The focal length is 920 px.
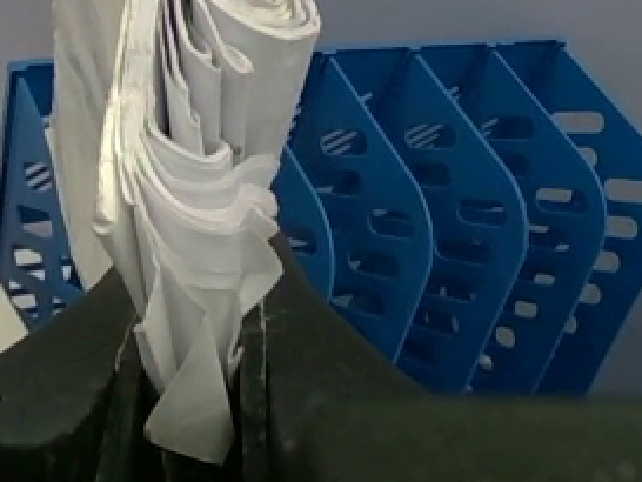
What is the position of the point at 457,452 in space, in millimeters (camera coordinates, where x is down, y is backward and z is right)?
(7, -34, 5)

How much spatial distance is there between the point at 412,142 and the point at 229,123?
409 millimetres

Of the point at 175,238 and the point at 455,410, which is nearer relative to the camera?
the point at 455,410

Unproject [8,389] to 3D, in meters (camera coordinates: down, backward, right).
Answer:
(0.012, -0.078, -0.026)

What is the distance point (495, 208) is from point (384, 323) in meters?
0.078

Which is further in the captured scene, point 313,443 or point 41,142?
point 41,142

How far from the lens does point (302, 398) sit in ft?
0.255

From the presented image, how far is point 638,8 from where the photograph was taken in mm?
540

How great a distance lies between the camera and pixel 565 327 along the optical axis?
1.647 feet

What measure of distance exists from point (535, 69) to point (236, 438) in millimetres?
475

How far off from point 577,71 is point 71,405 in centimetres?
49.5

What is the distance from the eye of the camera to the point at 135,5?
0.086 meters

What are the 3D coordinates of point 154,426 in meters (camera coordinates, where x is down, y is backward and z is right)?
(0.019, -0.096, -0.017)

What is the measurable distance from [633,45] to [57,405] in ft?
1.784

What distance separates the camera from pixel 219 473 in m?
0.101

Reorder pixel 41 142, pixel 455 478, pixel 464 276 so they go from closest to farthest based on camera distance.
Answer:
pixel 455 478 < pixel 41 142 < pixel 464 276

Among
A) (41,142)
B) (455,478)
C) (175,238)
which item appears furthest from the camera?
(41,142)

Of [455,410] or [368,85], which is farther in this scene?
[368,85]

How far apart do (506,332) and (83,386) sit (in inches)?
18.42

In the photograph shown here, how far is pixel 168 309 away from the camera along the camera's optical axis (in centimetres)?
9.2

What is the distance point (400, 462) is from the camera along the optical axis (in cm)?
3.6

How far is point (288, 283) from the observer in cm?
11.0

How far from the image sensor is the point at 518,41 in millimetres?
521
